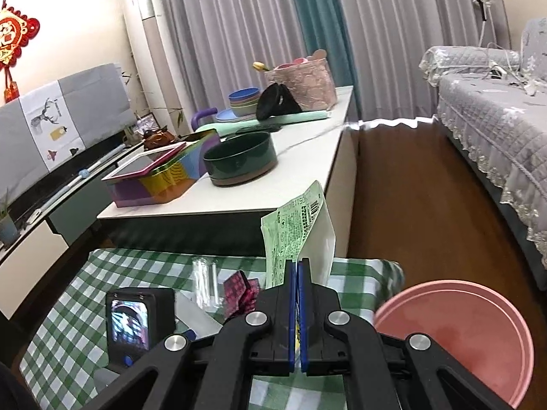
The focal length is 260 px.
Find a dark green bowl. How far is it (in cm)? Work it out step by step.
Position in the image: (241, 158)
Edge pixels: (207, 171), (274, 146)
Span in the image = sqrt((274 - 207)**2 + (171 - 146)**2) = 72 px
True span ~ 13.4 cm
Distance = focal length * true span / span in the image = 260 * 13.4 / 72 = 48.4 cm
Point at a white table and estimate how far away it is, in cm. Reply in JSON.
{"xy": [254, 189], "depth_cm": 43.6}
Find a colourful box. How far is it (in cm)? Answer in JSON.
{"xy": [157, 177], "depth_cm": 45.4}
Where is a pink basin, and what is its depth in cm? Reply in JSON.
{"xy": [457, 333], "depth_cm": 34.5}
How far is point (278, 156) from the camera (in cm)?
54.5
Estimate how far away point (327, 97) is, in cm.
83.1
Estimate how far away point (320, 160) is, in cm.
48.1
